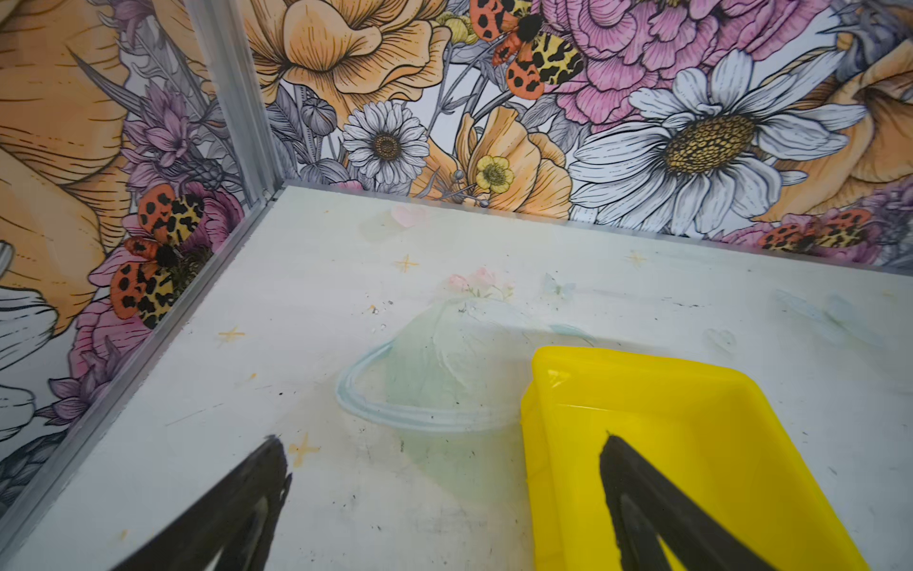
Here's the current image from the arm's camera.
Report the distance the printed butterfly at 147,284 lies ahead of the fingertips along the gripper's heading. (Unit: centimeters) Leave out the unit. 24.8
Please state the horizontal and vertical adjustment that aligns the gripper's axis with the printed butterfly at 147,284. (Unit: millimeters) left: 318; down: 75
